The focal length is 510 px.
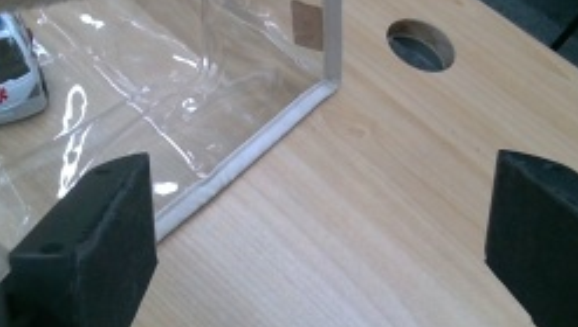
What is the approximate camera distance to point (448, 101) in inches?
12.71

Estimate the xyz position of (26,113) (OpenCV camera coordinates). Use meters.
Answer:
(-0.128, -0.025, 0.244)

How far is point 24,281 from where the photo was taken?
0.064m

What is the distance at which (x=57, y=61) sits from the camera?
27.0 cm

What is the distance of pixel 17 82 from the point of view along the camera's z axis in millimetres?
232

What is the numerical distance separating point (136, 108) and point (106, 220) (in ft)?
0.665

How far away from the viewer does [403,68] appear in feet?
1.078

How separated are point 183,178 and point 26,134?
7.9cm

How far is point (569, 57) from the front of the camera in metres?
1.394

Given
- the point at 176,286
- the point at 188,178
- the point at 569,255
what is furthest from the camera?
the point at 188,178

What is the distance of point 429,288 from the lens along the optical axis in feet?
0.827

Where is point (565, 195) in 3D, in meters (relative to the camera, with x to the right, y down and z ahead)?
(0.043, 0.005, 0.080)

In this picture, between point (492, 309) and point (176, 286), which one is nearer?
point (176, 286)

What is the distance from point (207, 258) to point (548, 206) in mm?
175

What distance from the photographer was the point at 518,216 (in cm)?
9.1

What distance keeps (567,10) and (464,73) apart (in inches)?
56.50

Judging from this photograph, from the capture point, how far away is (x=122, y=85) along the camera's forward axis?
10.70 inches

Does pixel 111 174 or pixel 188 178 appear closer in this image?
pixel 111 174

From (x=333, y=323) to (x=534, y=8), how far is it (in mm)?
1533

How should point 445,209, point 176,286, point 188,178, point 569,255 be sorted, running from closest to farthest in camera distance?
1. point 569,255
2. point 176,286
3. point 188,178
4. point 445,209

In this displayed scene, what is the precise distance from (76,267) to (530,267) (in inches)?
2.83

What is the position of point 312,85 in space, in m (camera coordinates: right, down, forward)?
(0.014, -0.047, 0.302)

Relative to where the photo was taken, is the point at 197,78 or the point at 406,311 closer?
the point at 406,311
